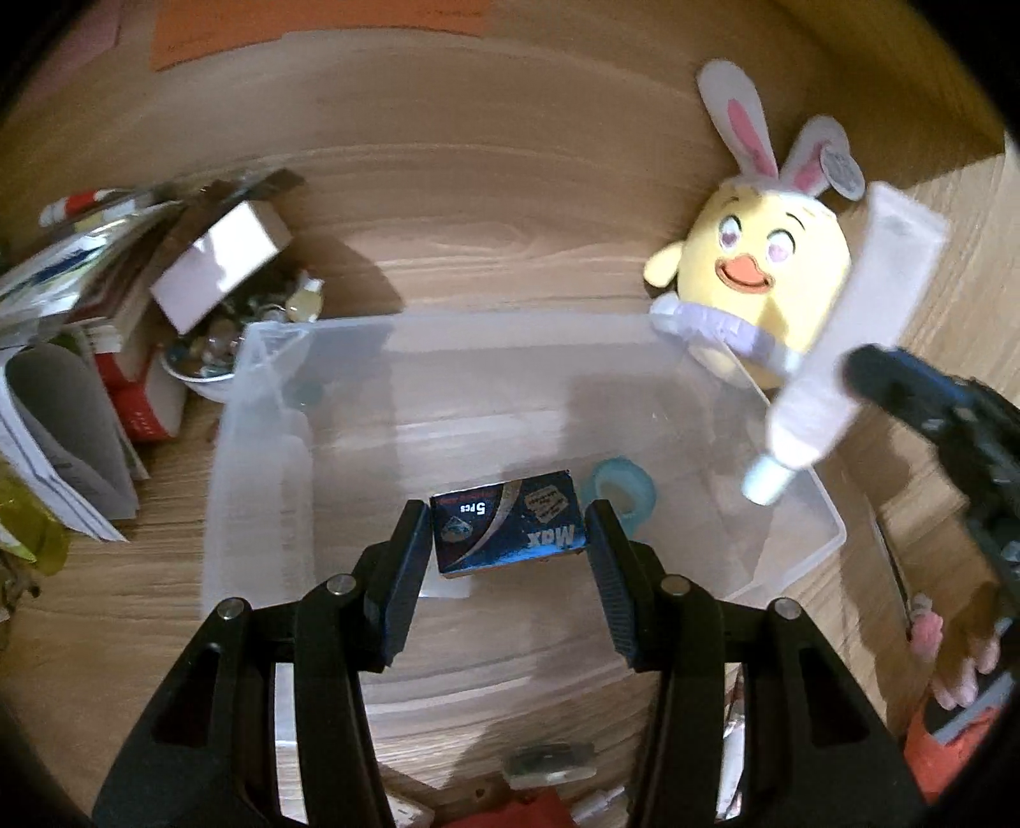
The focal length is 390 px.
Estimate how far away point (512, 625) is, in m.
0.161
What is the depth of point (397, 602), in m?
0.076
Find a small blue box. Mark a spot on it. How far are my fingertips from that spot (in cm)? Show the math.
Where the fingertips would meet: at (508, 512), depth ≈ 13.1 cm
Small blue box: at (529, 518), depth ≈ 11.5 cm
Forward = object depth - fingertip depth = 11.5 - 13.1 = -1.6 cm
Right of the fingertips ≈ 0.6 cm
Down from the fingertips ≈ -0.2 cm
Distance = √(forward² + right² + down²) = √((-1.6)² + 0.6² + (-0.2)²) = 1.7 cm
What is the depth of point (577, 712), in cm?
13.6
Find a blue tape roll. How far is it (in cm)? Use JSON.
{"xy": [621, 472], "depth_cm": 20.2}
